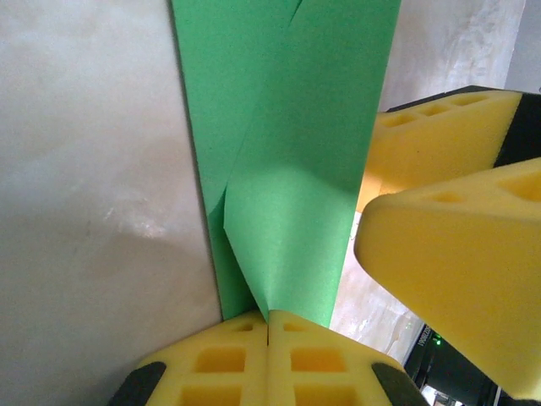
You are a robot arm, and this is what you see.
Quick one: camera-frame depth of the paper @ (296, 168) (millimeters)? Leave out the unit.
83
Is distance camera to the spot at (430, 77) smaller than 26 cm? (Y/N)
Y
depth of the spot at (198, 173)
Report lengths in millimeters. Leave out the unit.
67
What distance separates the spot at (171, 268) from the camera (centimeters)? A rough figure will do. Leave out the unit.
7
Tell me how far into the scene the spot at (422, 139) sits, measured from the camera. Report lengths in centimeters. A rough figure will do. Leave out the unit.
10
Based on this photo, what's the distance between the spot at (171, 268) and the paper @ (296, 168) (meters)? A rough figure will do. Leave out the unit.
0.04
